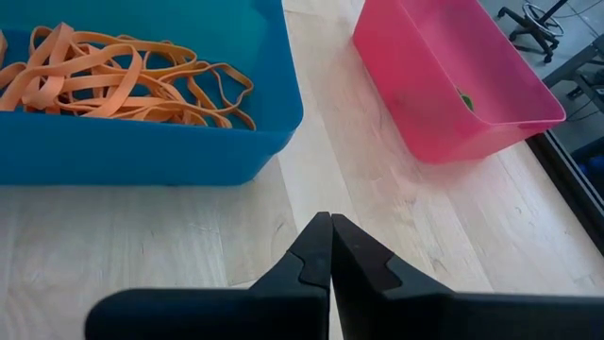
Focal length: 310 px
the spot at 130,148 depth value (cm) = 13.7
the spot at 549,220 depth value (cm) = 28.7
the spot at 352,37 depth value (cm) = 32.6
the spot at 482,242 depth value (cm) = 24.4
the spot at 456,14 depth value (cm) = 33.4
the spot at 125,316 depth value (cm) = 3.5
